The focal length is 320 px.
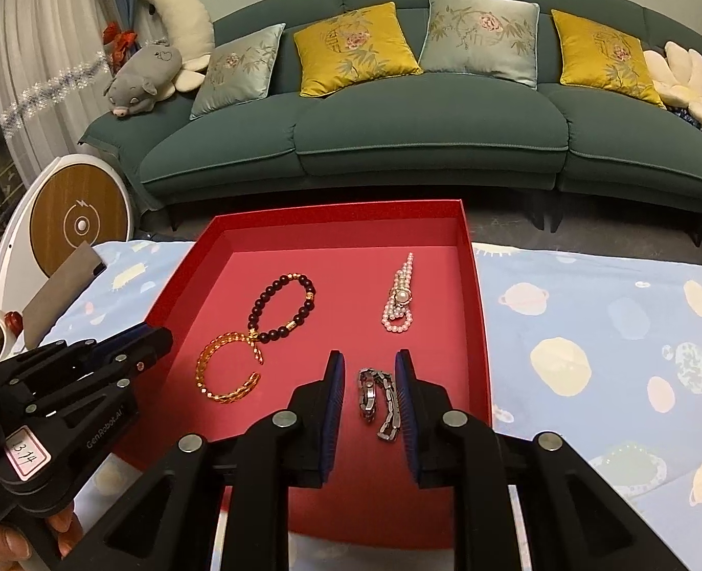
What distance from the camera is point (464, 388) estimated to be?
181mm

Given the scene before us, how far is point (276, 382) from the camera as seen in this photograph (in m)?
0.211

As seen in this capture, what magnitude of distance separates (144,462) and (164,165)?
104.6cm

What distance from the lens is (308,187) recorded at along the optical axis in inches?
35.23

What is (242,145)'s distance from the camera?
804 millimetres

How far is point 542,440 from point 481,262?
0.680ft

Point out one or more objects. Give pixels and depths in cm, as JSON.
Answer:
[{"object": "metal watch", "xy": [381, 397], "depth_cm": 18.8}]

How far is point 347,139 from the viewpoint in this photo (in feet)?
2.338

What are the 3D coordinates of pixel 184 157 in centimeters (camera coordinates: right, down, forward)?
(-55.7, -41.4, 87.4)

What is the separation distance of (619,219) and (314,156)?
1.030 metres

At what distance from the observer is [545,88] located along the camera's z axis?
2.302 ft

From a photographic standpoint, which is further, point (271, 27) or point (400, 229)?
point (271, 27)

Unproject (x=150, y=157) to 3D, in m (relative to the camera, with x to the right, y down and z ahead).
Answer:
(-0.767, -0.471, 0.941)

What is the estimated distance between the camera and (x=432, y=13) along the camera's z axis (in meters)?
0.804

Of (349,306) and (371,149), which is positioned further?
(371,149)

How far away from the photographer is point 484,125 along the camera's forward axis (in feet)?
1.990

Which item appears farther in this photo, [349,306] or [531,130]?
[531,130]

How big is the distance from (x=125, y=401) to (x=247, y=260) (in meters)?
0.226
